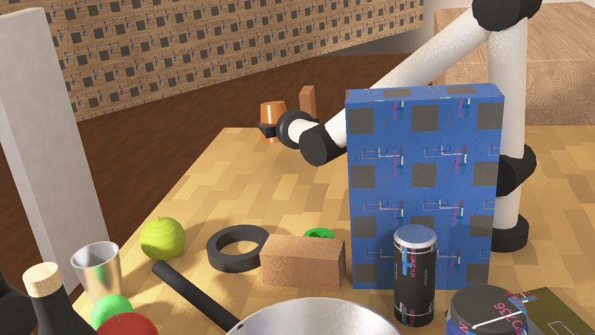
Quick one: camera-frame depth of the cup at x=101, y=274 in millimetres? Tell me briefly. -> Looks like 747 millimetres.
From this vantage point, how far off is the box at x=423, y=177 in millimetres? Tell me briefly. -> Maybe 678 millimetres.
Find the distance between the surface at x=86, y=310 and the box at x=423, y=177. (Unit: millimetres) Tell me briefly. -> I'd say 532 millimetres.
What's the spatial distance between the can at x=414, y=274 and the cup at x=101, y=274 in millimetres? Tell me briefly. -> ~440 millimetres
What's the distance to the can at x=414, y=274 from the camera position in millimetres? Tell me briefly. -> Roughly 648 millimetres from the viewpoint.
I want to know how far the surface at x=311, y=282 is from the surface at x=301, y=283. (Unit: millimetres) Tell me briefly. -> Close to 16 millimetres.
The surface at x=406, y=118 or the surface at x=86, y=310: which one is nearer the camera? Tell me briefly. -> Pretty sure it's the surface at x=406, y=118.
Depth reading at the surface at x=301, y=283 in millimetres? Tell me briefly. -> It's about 778 millimetres away.
